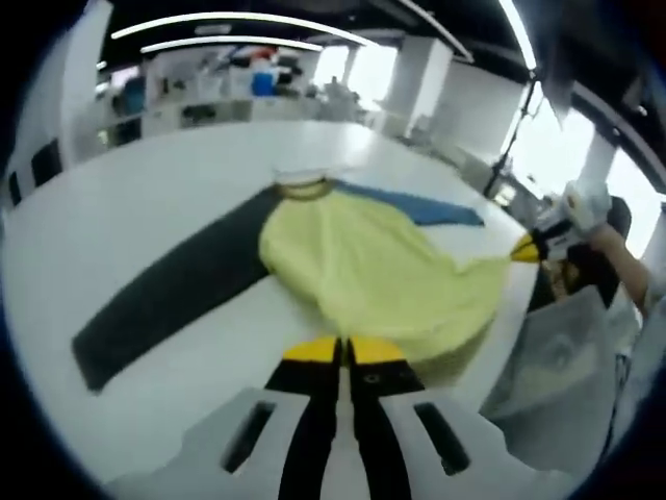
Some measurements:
Input: How far off is the spot at pixel (209, 288) from whoever took this picture?
Output: It's about 0.8 feet away.
Input: Looking at this photo, is the spot at pixel (362, 89) farther from the camera than the spot at pixel (437, 81)?
Output: Yes
Input: Who's farther from the camera here, the spot at pixel (295, 65) or the spot at pixel (274, 214)?
Output: I think the spot at pixel (295, 65).
Input: What depth does the camera see the spot at pixel (411, 267) at?
Output: About 1.1 feet from the camera.
Input: Please report the distance between the lens and the spot at pixel (240, 80).
Output: 5.4 feet, roughly.
Input: Estimate how far the spot at pixel (240, 80) lies from the spot at pixel (411, 267) in the physical scene.
Output: About 8.0 feet.
Input: In the actual world, the spot at pixel (437, 81) is how far from the spot at pixel (295, 65)?
Output: Straight line: 10.2 feet.
